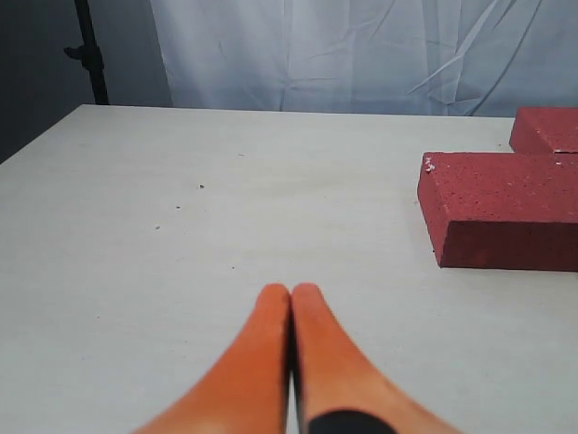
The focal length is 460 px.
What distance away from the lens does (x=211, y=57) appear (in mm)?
702

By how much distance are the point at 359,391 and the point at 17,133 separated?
962 mm

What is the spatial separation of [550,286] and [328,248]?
18.0 centimetres

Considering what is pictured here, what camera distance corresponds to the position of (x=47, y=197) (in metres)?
0.49

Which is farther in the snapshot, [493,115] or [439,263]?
[493,115]

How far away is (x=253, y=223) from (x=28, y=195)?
253 mm

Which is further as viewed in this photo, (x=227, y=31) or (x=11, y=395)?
(x=227, y=31)

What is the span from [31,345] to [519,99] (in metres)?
0.67

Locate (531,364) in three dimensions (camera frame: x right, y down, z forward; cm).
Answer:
(16.1, 9.8, 31.4)

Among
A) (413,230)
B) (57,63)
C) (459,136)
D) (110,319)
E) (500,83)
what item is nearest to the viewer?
(110,319)

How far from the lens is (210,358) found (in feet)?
1.05

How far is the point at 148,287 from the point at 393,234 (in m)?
0.22

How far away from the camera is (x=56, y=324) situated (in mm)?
347

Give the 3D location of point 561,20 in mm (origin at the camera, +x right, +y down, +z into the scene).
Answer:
(357, -258, 598)

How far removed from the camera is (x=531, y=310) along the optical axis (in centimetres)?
35.1

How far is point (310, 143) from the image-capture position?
59.0cm

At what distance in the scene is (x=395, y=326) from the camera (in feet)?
1.12

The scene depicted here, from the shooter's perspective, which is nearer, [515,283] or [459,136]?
[515,283]

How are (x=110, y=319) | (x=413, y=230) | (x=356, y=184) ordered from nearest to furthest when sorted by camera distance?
(x=110, y=319)
(x=413, y=230)
(x=356, y=184)

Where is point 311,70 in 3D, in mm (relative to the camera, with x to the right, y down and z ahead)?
(34, -222, 687)

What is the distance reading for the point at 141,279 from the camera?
38.4cm

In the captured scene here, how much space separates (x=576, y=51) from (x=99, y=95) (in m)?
0.71

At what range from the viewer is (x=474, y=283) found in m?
0.38
